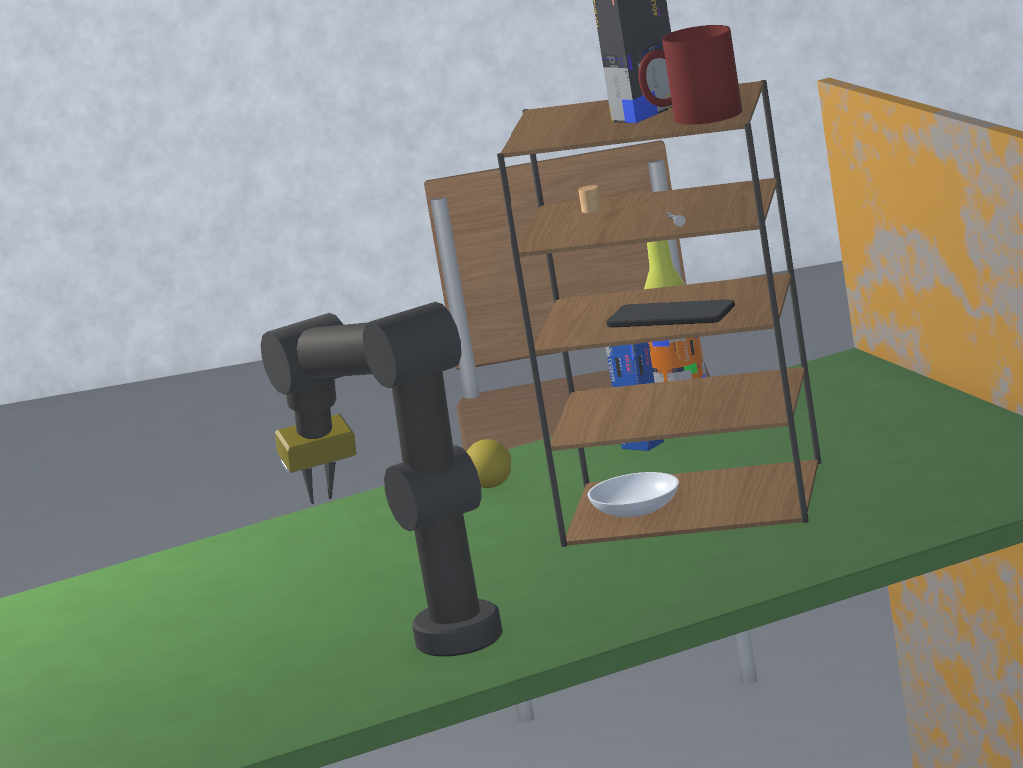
(1) How far from the camera would you say the mug near (697, 75) is (meters)? Round it.
Solution: approx. 4.7 metres
(2) Exceeds 0.2 metres in width: the mug near (697, 75)? True or false?
Solution: false
(3) What's the depth to the cylinder near (589, 199) (meters)? Round it.
Solution: approx. 4.9 metres
(4) What's the depth to the ball near (491, 462) (meters)? Round it.
Solution: approx. 5.1 metres
(5) How much distance separates the camera from the bowl near (634, 493) (meters)? Round it.
Solution: approx. 5.0 metres
